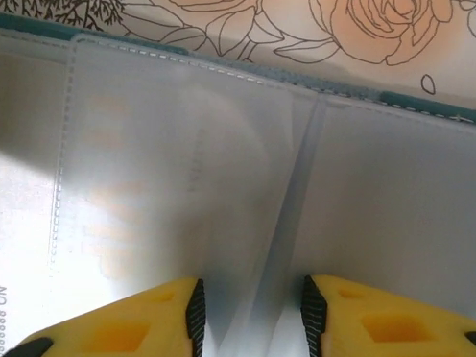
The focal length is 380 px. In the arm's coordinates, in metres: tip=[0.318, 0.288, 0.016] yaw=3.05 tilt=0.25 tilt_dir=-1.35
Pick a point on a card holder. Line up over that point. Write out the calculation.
Card holder: pixel (421, 199)
Where the gripper would land: (256, 293)
Gap right in the image ≈ 0.037 m
Gap up in the image ≈ 0.026 m
Image right, in the arm's axes = (cos(yaw), sin(yaw)) = (cos(3.05), sin(3.05)) = (-0.996, 0.091)
Image up, in the arm's axes = (-sin(yaw), cos(yaw)) = (-0.091, -0.996)
Move = gap right × image right + gap up × image up = 0.037 × (-0.996, 0.091) + 0.026 × (-0.091, -0.996) = (-0.039, -0.023) m
Goal = tip + move = (0.318, 0.288) + (-0.039, -0.023) = (0.279, 0.265) m
Length of the move = √((-0.039)² + (-0.023)²) = 0.045 m
Lined up before moving (within 0.02 m)? 0.045 ≥ 0.02, so no
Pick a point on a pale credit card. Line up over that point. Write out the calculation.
Pale credit card: pixel (134, 180)
Where the gripper would land: (256, 293)
Gap right in the image ≈ -0.026 m
Gap up in the image ≈ 0.031 m
Image right, in the arm's axes = (cos(yaw), sin(yaw)) = (cos(3.05), sin(3.05)) = (-0.996, 0.091)
Image up, in the arm's axes = (-sin(yaw), cos(yaw)) = (-0.091, -0.996)
Move = gap right × image right + gap up × image up = -0.026 × (-0.996, 0.091) + 0.031 × (-0.091, -0.996) = (0.023, -0.033) m
Goal = tip + move = (0.318, 0.288) + (0.023, -0.033) = (0.341, 0.255) m
Length of the move = √(0.023² + (-0.033)²) = 0.040 m
Lined up before moving (within 0.02 m)? 0.040 ≥ 0.02, so no
